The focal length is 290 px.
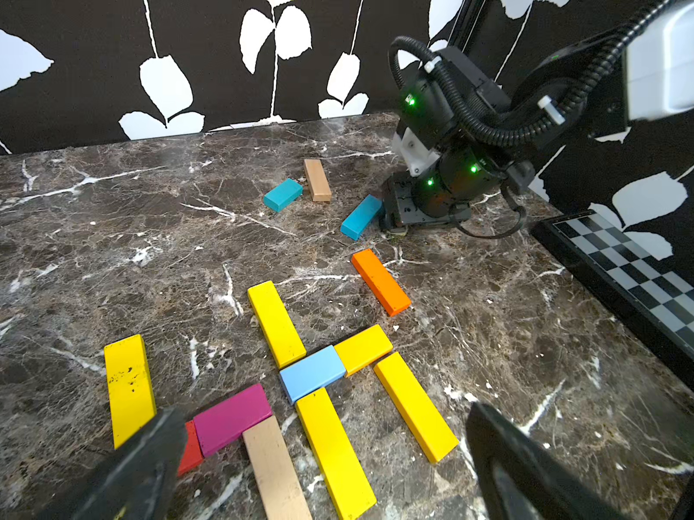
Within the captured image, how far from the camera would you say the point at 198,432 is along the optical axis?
230mm

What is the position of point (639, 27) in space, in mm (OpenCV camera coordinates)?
(178, -134, 192)

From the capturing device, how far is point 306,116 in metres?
0.655

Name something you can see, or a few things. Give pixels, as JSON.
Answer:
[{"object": "red bar", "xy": [189, 450]}]

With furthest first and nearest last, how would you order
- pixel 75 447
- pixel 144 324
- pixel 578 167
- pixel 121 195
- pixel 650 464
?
pixel 578 167 > pixel 121 195 > pixel 650 464 > pixel 144 324 > pixel 75 447

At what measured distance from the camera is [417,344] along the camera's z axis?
34.9cm

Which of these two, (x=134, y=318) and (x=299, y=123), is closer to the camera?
(x=134, y=318)

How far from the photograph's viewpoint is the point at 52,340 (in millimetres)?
252

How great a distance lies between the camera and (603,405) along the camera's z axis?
1.185 feet

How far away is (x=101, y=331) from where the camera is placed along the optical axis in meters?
0.269

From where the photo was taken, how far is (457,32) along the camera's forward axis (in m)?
0.717

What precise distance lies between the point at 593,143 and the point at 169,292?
767 mm

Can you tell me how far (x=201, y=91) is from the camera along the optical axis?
0.500m

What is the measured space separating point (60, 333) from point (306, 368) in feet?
0.783

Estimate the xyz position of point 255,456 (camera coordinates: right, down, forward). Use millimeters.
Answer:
(-75, 148, 233)

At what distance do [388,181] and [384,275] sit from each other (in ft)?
0.373

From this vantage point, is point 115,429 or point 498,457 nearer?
point 498,457

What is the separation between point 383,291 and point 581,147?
0.543 m
